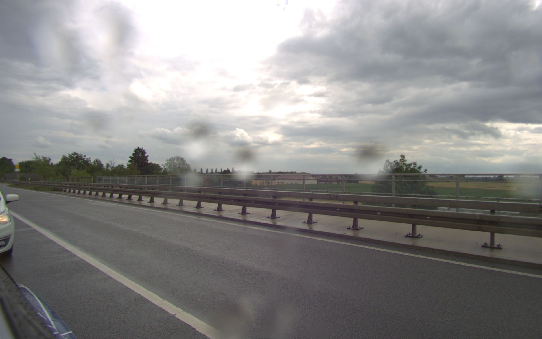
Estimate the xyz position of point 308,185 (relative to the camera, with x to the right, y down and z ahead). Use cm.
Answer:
(175, 68, 1181)

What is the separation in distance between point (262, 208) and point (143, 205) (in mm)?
7462

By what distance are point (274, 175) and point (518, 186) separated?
8.28 m

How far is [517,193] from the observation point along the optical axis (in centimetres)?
728

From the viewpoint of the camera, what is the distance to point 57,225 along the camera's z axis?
838 centimetres

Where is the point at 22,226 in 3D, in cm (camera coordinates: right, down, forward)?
(-714, 166, 824)

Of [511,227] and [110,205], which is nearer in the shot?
[511,227]

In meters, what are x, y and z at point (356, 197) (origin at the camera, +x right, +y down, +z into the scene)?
(2.20, 0.69, 6.87)

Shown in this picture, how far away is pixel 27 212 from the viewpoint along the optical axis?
11.9 meters

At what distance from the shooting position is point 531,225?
182 inches

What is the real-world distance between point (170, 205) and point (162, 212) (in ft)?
5.37

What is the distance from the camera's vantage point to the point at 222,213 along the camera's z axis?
10.1 m

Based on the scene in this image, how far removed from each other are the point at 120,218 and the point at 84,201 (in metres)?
8.83

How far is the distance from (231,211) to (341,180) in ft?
14.0

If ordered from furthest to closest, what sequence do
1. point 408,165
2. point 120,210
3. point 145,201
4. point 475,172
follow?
point 408,165 > point 145,201 > point 120,210 > point 475,172

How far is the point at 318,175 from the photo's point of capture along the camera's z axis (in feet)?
37.3

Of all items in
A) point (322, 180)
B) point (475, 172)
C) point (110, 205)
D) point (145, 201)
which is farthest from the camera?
point (145, 201)

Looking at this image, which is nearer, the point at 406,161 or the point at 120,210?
the point at 120,210

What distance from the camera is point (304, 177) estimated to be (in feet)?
38.4

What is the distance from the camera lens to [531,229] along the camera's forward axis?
4.64 metres

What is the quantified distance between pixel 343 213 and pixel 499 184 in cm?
454

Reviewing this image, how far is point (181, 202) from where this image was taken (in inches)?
561

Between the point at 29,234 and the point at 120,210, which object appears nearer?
the point at 29,234
